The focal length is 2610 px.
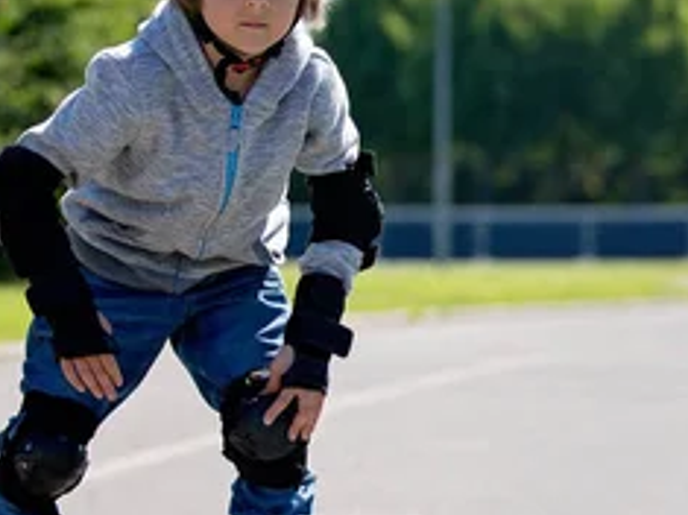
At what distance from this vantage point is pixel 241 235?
502cm

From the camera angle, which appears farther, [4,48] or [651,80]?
[651,80]

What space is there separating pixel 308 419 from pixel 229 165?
1.63 ft

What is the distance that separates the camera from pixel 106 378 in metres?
4.80

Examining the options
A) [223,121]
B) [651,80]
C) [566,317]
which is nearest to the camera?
[223,121]

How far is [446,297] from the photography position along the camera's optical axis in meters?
27.5

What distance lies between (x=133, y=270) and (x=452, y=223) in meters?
48.3

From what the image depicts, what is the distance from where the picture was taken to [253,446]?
4868 millimetres

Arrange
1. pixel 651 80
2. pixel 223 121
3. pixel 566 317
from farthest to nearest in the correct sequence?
pixel 651 80
pixel 566 317
pixel 223 121

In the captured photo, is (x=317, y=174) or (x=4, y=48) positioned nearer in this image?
(x=317, y=174)

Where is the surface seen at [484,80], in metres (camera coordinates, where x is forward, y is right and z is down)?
(66.76, 3.58, -4.51)

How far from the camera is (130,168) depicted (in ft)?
16.2

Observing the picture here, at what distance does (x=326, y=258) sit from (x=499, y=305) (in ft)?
73.5

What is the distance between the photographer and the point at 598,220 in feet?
173

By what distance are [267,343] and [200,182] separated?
37 centimetres

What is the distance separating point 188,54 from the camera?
482cm

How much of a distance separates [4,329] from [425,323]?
5817mm

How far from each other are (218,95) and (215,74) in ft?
0.13

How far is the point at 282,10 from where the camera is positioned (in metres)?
4.78

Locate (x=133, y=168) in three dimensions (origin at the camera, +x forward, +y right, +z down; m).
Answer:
(4.92, -0.40, -0.17)

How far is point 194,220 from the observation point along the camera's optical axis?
16.1ft

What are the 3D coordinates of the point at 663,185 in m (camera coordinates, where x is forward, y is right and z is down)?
(75.63, 9.23, -2.07)

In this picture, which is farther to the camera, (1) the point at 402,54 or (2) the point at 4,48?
(1) the point at 402,54
